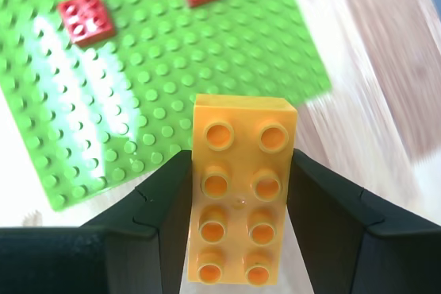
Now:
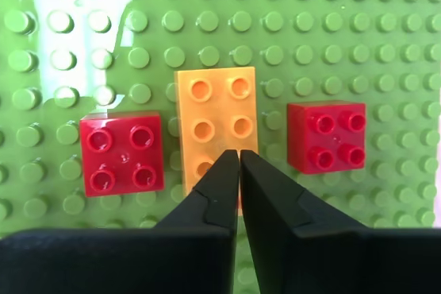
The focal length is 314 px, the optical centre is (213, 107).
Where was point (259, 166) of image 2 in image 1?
on the gripper
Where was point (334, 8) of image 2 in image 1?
out of view
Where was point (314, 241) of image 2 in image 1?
on the gripper
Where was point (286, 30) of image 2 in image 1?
out of view
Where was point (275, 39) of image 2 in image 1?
out of view
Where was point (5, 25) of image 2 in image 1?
out of view
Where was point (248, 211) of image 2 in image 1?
on the gripper
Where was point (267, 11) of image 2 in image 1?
out of view
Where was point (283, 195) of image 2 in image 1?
on the gripper
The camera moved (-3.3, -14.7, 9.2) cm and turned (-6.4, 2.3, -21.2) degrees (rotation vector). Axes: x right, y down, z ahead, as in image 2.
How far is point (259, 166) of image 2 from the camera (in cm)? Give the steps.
In image 1: it moves with the camera, so can't triangulate
Depth ~ 9.0 cm
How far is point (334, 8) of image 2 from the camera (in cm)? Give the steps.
In image 1: out of view, so can't triangulate
Depth ~ 16.1 cm
